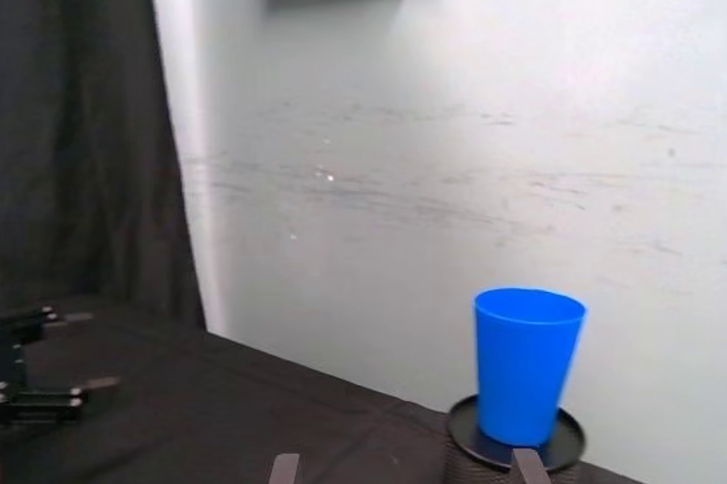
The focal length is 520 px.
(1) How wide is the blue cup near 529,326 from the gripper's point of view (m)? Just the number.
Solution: 0.049
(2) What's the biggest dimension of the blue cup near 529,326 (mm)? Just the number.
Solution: 95
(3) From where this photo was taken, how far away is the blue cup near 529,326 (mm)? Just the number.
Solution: 267
